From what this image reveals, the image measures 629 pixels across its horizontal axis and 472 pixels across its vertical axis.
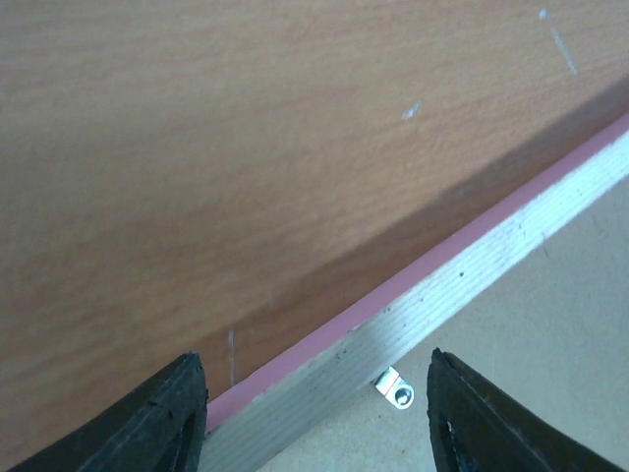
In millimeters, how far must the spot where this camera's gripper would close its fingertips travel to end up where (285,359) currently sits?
20

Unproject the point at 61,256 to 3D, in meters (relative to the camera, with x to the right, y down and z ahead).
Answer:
(-0.066, 0.005, 0.101)

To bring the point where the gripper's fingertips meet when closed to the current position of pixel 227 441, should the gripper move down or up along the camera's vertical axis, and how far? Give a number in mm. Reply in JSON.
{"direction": "down", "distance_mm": 19}

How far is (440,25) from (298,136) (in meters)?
0.08

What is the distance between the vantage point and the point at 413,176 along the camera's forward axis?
0.454ft

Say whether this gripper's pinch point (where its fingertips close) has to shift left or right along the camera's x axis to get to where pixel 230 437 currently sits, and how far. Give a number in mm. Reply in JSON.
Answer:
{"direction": "left", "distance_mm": 23}

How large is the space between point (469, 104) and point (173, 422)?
0.15 metres

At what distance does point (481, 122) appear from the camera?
0.497ft

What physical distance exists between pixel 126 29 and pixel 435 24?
0.11 m

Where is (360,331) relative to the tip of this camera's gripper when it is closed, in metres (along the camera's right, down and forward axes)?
(0.013, -0.007, 0.019)

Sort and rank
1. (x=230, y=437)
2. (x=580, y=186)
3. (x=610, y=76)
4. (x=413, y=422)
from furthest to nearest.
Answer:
(x=610, y=76)
(x=580, y=186)
(x=413, y=422)
(x=230, y=437)

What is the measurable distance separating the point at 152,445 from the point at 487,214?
13.1 centimetres

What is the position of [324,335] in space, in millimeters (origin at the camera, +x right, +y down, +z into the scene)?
(4, 30, 116)

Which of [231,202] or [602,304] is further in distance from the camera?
[602,304]

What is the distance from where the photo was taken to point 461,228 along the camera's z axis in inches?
5.62

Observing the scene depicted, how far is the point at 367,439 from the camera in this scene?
0.12m

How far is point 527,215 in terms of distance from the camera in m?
0.14

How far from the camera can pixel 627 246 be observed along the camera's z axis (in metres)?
0.17

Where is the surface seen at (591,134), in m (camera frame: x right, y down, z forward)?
(0.127, -0.047, 0.172)

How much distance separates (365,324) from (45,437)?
0.291ft

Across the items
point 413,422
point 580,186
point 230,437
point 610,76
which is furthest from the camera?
point 610,76

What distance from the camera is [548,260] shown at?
6.07 inches

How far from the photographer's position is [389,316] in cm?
11.9

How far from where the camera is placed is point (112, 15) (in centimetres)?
11.1

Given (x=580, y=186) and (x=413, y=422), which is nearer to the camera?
(x=413, y=422)

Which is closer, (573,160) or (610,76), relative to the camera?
(573,160)

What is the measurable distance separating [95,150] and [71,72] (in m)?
0.02
